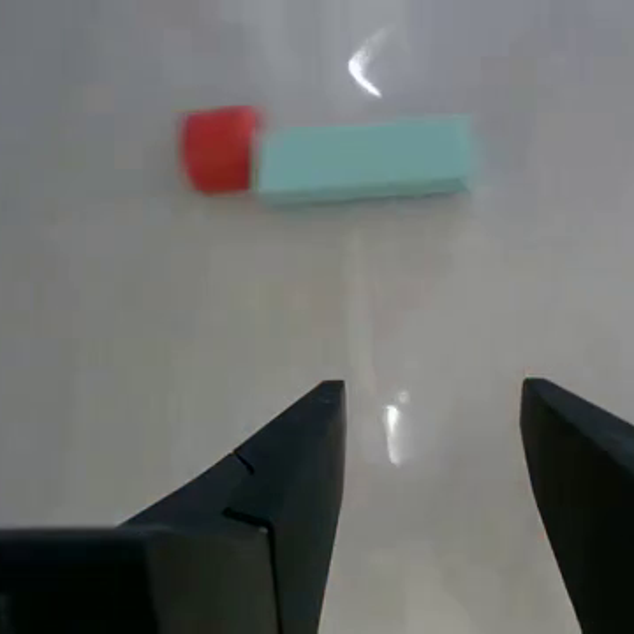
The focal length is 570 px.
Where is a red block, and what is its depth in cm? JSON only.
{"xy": [217, 131], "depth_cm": 24.3}
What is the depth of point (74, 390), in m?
0.245
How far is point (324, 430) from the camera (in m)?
0.083
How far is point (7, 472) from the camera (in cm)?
24.0
